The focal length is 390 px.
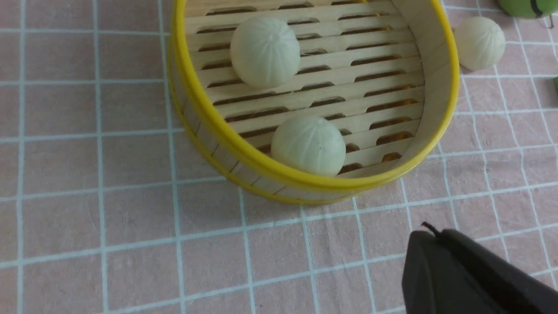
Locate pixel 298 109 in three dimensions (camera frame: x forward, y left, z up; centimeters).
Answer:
(30.8, -1.3, 4.1)

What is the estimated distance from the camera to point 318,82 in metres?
0.318

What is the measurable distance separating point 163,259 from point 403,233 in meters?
0.197

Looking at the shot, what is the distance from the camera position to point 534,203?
390 mm

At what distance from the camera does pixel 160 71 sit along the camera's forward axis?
308 millimetres

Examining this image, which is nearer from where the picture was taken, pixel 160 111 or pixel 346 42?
pixel 160 111

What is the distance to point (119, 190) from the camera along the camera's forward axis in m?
0.277

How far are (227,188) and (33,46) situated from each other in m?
0.172

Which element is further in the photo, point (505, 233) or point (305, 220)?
point (505, 233)

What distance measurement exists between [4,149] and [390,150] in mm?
279

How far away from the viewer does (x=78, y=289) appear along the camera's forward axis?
0.255 metres

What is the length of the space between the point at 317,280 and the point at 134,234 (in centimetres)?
13.9

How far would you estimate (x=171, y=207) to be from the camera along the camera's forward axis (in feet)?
0.934

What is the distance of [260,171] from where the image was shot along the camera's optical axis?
252mm

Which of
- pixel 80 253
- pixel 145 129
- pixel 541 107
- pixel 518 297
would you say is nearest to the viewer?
pixel 518 297

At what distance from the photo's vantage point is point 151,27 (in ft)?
1.030

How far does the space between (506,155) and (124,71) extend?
361mm

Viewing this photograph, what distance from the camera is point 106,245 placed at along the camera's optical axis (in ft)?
0.873

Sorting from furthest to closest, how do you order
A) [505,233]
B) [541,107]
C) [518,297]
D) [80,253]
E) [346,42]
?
[541,107]
[505,233]
[346,42]
[80,253]
[518,297]

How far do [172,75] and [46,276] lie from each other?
15.5cm

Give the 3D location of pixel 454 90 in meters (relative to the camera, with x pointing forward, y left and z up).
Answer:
(0.313, -0.137, 0.057)

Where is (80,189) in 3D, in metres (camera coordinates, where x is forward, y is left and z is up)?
(0.270, 0.137, -0.018)

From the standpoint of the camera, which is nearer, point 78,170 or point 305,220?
point 78,170
